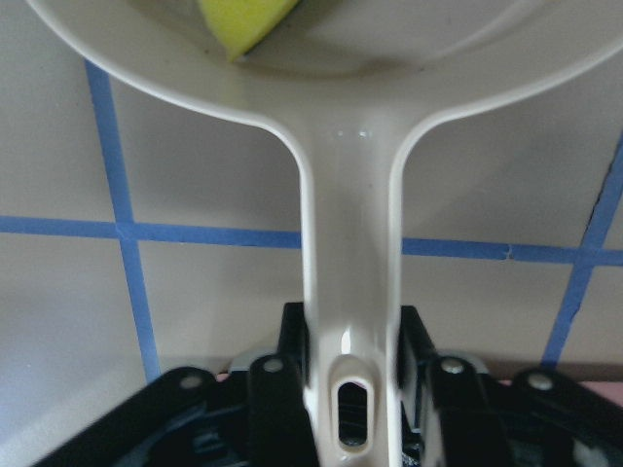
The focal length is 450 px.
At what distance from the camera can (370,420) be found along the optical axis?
0.481 ft

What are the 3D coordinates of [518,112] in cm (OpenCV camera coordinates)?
(8.9, -5.3, 19.8)

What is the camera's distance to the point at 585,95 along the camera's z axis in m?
0.194

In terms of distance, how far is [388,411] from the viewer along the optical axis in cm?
14.6

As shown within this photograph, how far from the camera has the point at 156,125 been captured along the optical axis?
0.679ft

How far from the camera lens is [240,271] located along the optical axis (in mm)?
235

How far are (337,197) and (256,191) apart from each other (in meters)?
0.080

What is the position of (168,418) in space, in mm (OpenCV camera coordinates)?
(-29, 37, 89)

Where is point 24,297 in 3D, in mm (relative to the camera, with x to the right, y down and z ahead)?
(-161, 36, 248)

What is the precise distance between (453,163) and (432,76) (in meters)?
0.058

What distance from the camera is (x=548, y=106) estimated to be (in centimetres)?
19.7

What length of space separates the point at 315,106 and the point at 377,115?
21 mm

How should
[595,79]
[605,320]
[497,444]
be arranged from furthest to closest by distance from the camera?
[605,320] → [595,79] → [497,444]

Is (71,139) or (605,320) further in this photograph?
(605,320)

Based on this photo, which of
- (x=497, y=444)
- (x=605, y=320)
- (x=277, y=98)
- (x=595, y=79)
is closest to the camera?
(x=497, y=444)

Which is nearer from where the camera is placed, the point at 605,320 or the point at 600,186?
the point at 600,186

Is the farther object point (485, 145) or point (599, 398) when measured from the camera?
point (485, 145)

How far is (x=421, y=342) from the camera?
12.7cm

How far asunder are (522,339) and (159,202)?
0.204 m

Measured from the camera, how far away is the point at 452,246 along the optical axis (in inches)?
8.82

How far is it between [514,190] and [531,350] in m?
0.095

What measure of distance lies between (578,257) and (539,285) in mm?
23

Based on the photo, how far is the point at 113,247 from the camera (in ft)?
0.765
